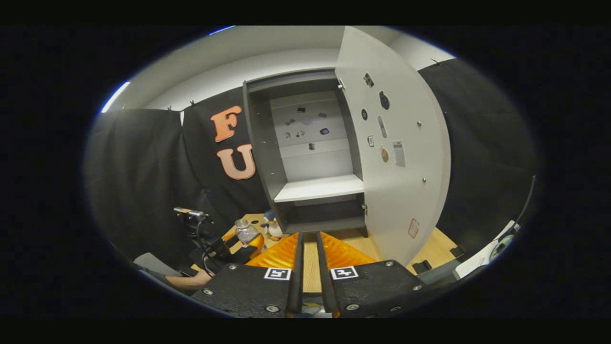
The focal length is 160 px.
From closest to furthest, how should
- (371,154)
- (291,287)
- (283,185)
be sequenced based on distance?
(291,287)
(371,154)
(283,185)

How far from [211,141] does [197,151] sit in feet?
0.532

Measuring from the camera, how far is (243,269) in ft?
0.234

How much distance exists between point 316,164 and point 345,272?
880 mm

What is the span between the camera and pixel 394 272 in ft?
0.200

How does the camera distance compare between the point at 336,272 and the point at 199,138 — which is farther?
the point at 199,138

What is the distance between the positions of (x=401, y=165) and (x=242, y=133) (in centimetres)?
106.2

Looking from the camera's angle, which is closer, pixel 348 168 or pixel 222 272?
pixel 222 272

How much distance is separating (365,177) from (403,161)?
11.47 inches

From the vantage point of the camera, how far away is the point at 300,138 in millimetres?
898

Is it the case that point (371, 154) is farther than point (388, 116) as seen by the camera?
Yes

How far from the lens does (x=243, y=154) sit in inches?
41.15

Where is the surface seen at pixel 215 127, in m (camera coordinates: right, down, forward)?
(-0.744, -0.441, 1.016)

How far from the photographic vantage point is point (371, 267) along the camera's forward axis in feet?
0.229

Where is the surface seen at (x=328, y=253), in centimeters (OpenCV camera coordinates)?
(1.7, 7.0, 10.4)

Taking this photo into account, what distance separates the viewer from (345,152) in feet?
3.019

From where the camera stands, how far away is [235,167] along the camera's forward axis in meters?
1.085

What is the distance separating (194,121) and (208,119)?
0.490 ft

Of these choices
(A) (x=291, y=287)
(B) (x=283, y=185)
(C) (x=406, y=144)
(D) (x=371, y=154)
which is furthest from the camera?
(B) (x=283, y=185)

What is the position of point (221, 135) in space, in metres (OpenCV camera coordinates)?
(-0.672, -0.361, 1.030)

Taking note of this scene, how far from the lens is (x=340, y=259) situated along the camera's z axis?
0.095m

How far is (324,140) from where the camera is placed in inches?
35.76

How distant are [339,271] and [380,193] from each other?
397 mm
